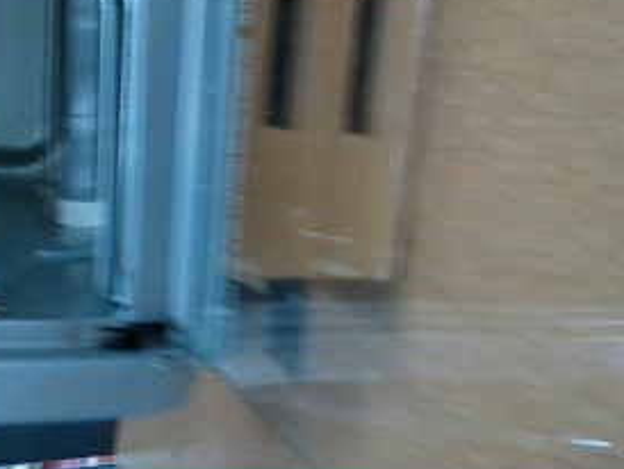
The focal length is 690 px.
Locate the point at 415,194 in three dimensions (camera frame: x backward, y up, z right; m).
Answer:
(-0.211, 0.012, 0.032)

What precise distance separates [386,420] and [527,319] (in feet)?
0.264

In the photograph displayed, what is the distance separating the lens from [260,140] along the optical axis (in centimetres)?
19.1

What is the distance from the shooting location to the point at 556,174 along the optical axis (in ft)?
0.517

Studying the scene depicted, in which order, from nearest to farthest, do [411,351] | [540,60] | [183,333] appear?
[540,60], [183,333], [411,351]

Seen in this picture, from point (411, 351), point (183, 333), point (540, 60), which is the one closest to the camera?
point (540, 60)

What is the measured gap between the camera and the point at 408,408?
0.217 metres

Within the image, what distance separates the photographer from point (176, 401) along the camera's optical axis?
0.636 feet

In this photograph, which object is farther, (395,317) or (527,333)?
(395,317)

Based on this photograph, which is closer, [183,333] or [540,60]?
[540,60]

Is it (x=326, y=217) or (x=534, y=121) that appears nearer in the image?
(x=534, y=121)

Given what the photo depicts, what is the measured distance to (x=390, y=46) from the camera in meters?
0.199

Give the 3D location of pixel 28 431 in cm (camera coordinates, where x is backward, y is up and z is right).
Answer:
(-74.6, -20.8, -30.0)

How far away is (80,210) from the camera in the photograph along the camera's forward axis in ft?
0.929

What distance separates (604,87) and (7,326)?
6.03 inches

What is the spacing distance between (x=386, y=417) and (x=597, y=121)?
124mm

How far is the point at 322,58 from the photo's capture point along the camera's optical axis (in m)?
0.192

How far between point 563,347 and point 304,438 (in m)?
0.162

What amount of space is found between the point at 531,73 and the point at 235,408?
0.272 meters

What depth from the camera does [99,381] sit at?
186mm

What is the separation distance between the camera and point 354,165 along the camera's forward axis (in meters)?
0.203

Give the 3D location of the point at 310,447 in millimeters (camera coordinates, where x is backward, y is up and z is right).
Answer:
(-288, -87, 0)

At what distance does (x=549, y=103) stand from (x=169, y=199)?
0.324 ft
